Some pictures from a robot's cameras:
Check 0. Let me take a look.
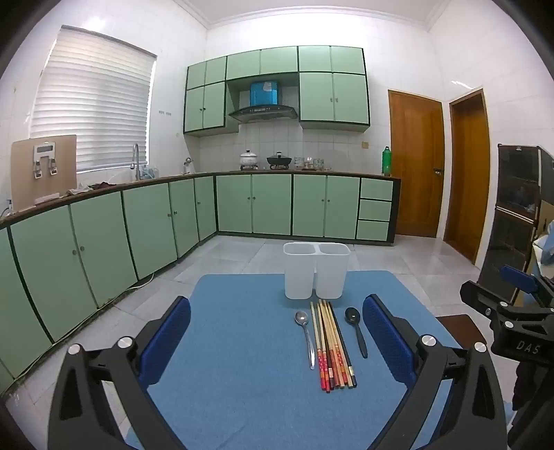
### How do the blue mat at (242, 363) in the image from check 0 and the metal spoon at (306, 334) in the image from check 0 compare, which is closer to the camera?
The blue mat is closer to the camera.

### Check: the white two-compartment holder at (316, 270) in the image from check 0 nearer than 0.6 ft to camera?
no

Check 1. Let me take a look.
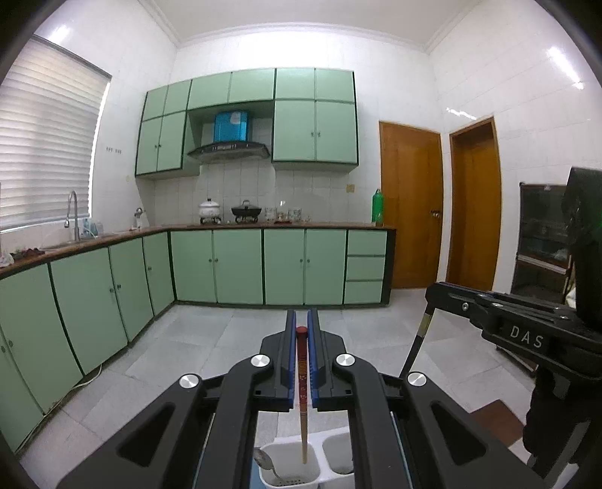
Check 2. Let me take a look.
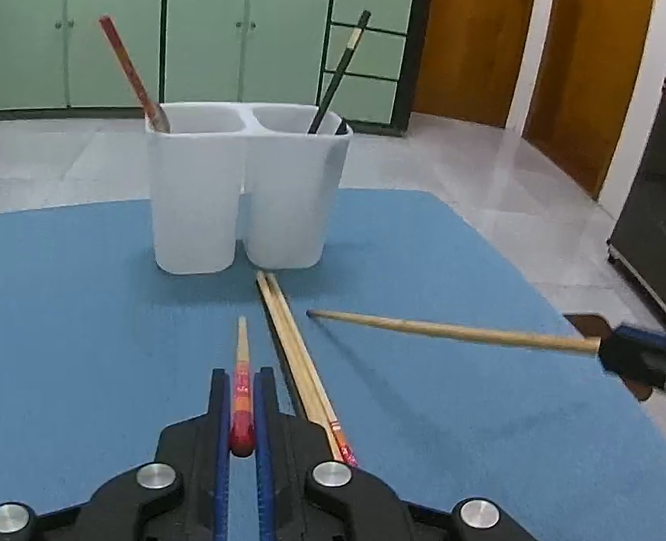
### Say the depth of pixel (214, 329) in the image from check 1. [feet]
It's roughly 5.5 ft from the lens.

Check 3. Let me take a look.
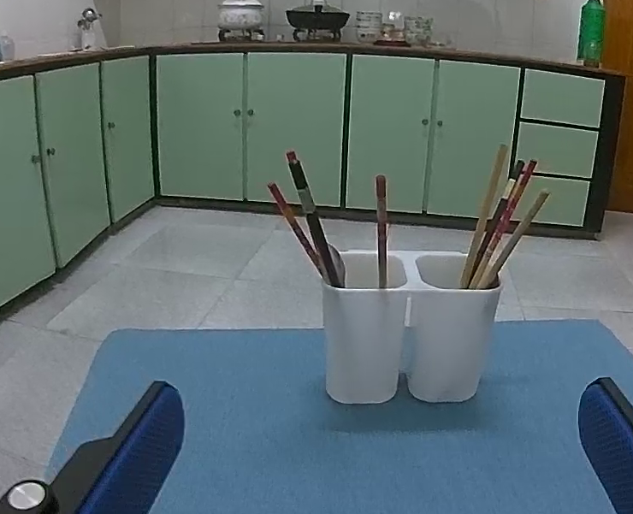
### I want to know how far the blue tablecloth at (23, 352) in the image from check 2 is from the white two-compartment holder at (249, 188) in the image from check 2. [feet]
Estimated: 0.7 ft.

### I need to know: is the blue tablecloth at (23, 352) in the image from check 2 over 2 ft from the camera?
no

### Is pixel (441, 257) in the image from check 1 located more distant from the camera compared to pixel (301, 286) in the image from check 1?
yes

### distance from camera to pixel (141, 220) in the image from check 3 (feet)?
It's 7.7 ft away.

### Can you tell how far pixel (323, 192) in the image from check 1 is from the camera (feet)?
Its depth is about 7.9 ft.

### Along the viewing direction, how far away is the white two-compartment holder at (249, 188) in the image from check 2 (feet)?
The depth is 1.1 ft.

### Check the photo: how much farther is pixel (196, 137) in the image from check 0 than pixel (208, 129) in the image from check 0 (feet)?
By about 1.2 ft.

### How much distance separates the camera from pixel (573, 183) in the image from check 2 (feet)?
That's 7.8 ft.

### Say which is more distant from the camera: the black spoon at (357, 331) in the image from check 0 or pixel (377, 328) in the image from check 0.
The black spoon at (357, 331) in the image from check 0 is further away.

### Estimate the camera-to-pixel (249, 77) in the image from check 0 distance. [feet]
6.7 ft.

